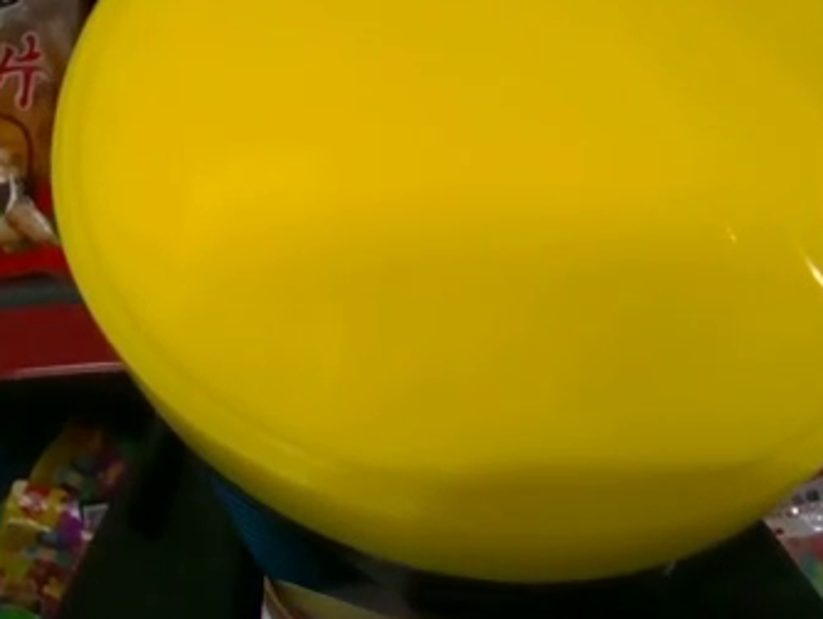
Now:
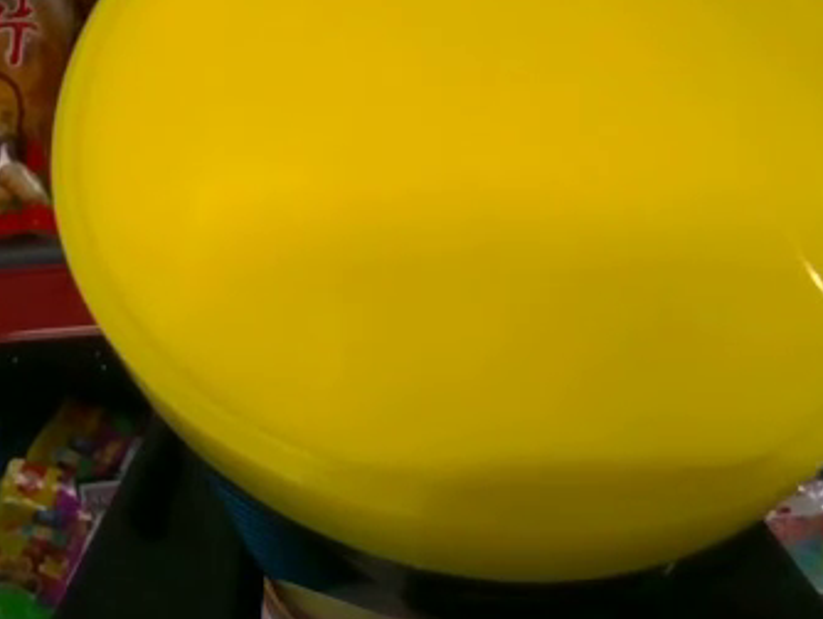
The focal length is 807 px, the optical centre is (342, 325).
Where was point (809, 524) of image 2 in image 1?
[801, 545]
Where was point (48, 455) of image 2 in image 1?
[51, 475]
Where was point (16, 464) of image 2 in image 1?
[19, 486]
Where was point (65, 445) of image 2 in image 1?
[68, 465]
